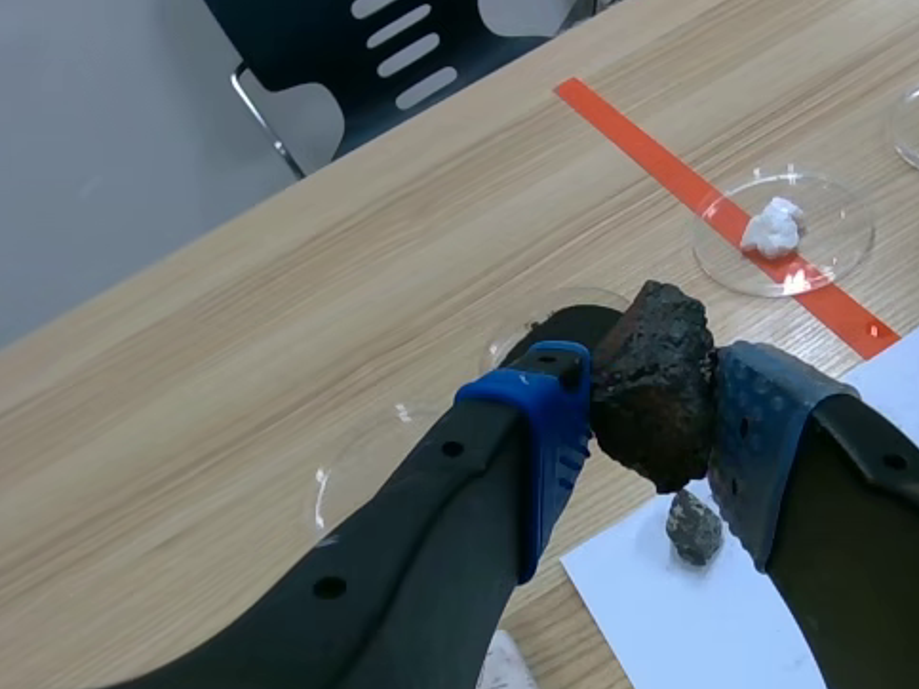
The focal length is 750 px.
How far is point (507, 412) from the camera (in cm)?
11.1
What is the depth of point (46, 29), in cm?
85.6
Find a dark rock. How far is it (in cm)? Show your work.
Location: (693, 526)
Endpoints: (670, 507), (715, 553)
Size in the image = sqrt((715 - 670)**2 + (553 - 507)**2) = 64 px
Real size ~ 2.6 cm
Depth = focal length * real size / size in the image = 750 * 2.6 / 64 = 30.5 cm
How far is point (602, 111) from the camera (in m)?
0.506
